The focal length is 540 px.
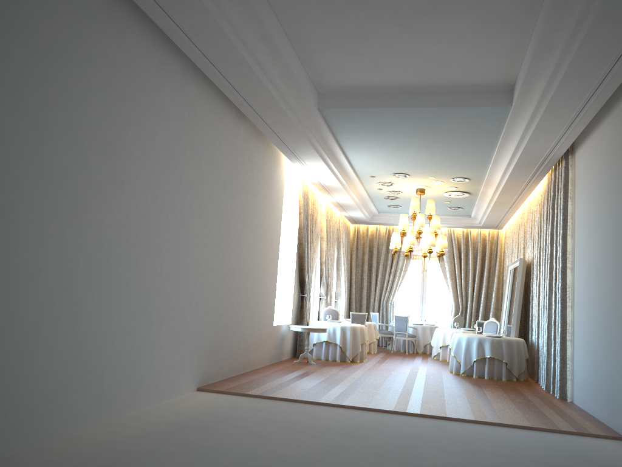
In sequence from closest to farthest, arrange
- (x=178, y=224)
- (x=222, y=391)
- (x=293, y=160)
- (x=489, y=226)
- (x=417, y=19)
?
(x=417, y=19)
(x=178, y=224)
(x=222, y=391)
(x=293, y=160)
(x=489, y=226)

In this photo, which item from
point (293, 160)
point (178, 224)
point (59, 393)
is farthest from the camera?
point (293, 160)

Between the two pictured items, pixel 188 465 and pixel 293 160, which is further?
pixel 293 160

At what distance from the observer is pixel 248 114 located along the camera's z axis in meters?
8.23

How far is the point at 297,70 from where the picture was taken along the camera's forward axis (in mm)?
7290

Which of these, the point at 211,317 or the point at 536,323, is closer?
the point at 211,317

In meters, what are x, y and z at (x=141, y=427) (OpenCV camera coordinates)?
(-1.66, 1.90, 5.30)

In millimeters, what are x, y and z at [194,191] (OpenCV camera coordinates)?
(-1551, -552, 7145)

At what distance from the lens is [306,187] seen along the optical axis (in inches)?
500

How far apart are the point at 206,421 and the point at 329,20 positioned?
15.4ft

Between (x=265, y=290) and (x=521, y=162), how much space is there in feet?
17.3

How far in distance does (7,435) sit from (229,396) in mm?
3405

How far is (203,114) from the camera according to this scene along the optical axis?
7.32 meters

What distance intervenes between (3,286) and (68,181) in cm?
110

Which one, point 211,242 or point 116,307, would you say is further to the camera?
point 211,242

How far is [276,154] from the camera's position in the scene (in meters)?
10.6

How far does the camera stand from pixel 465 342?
11346 mm

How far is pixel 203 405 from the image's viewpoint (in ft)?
21.4

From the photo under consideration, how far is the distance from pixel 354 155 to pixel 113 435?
24.7 feet

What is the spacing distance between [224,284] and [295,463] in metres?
4.15

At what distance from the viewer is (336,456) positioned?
15.7 ft

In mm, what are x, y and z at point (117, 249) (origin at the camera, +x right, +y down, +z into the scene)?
(-1973, 164, 5494)

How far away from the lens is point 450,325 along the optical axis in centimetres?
1740
